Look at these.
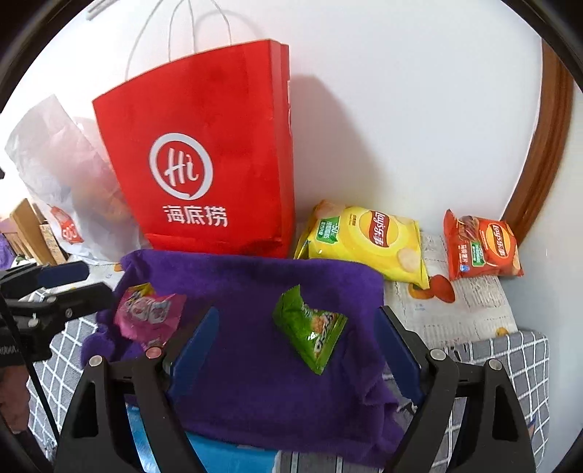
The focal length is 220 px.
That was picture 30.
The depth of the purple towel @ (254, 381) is 196 millimeters.
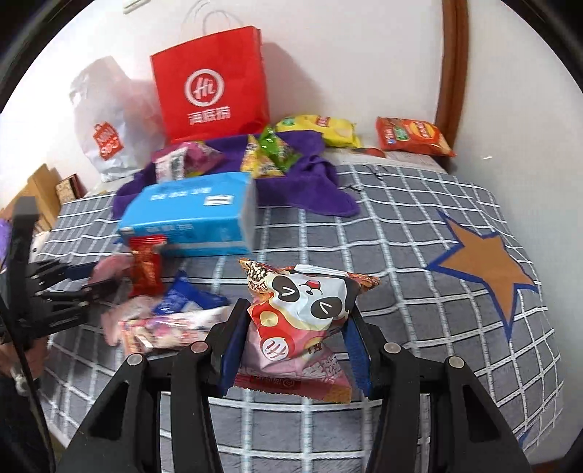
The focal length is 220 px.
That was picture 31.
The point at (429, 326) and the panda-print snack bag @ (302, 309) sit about 132 millimeters from each other.
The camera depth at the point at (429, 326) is 154 millimeters.
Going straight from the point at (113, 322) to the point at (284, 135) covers 415 millimeters.
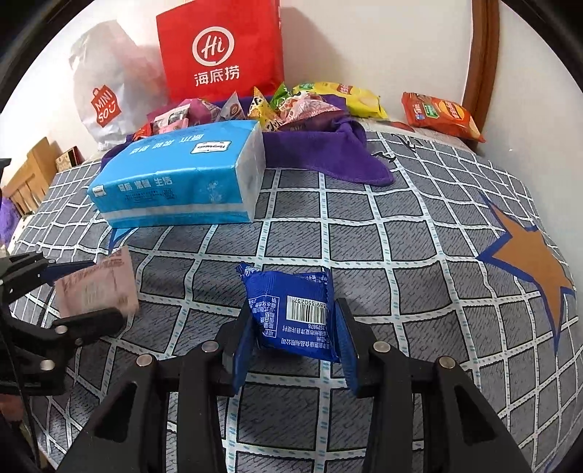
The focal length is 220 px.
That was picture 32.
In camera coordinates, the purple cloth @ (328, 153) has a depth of 196 millimeters.
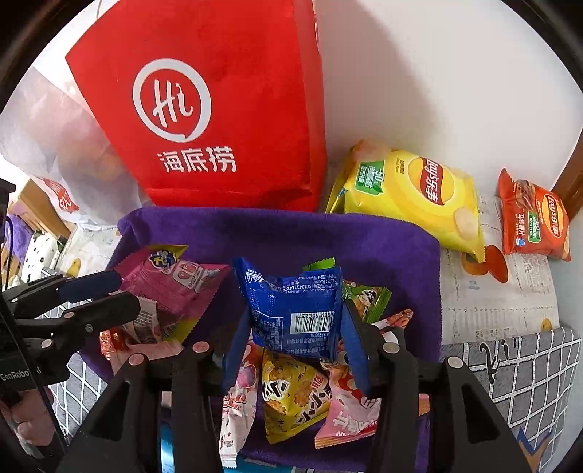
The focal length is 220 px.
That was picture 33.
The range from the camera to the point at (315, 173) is 197 millimeters.
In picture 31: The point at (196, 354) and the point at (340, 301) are 62 millimeters apart.
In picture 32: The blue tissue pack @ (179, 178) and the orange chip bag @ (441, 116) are 475 millimeters apart.
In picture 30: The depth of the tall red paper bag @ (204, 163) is 203 millimeters.
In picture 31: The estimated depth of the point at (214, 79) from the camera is 326 millimeters.
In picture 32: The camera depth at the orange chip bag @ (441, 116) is 326 millimeters.
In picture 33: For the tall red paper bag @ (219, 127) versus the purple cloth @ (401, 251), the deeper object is the purple cloth.
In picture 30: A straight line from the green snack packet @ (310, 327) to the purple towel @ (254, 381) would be 82 millimeters long.
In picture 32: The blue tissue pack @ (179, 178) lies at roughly 130 millimeters from the camera.
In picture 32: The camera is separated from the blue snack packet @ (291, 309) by 103 millimeters.
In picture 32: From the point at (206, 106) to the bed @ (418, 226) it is 317 millimeters.
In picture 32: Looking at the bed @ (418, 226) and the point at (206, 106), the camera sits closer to the bed @ (418, 226).
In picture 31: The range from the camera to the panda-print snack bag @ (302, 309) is 89 millimeters.
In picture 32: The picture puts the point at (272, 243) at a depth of 153 millimeters.
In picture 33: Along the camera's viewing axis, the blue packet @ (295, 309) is 102 millimeters out.
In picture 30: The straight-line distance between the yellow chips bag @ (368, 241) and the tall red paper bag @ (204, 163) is 221 millimeters.
